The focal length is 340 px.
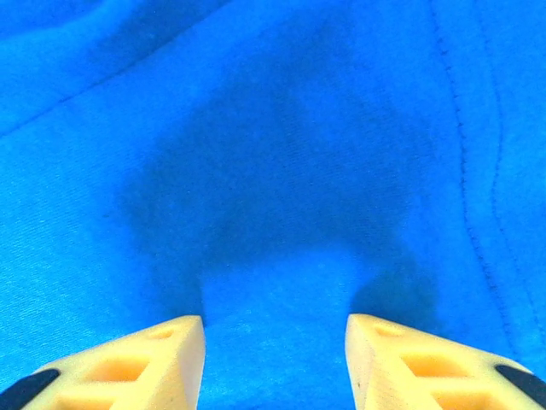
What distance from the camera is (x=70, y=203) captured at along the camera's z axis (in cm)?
8.5

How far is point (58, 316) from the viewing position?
0.097 metres

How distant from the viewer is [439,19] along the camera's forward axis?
71 mm

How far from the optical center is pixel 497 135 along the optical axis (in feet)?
0.263

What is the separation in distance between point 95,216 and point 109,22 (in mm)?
46

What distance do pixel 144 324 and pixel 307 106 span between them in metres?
0.076

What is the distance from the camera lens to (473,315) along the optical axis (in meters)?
0.098

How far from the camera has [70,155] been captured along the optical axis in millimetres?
81

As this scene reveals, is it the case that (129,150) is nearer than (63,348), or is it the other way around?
(129,150)

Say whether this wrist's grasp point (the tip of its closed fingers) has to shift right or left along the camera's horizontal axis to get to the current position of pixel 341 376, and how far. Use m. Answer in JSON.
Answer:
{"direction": "right", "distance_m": 0.021}

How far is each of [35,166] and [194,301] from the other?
0.054m

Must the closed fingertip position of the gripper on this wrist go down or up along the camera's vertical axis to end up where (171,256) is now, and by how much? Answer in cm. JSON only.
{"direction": "up", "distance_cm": 2.1}

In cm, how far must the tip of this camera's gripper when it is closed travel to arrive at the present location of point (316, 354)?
1.9

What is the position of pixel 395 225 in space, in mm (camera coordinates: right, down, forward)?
(33, 5, 87)

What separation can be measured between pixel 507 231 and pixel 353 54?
0.205ft

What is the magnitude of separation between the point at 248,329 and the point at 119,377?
37 millimetres

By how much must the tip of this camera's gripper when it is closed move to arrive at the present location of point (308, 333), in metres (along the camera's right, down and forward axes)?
(0.010, 0.003, 0.006)

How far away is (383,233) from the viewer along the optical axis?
88 mm

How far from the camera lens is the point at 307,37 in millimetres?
72

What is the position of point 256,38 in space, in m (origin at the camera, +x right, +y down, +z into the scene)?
(-0.003, -0.036, 0.072)

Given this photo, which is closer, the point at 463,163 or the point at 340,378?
the point at 463,163

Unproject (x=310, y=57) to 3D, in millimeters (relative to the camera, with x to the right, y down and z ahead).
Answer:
(9, -33, 74)

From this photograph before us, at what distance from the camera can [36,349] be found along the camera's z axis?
0.101 m
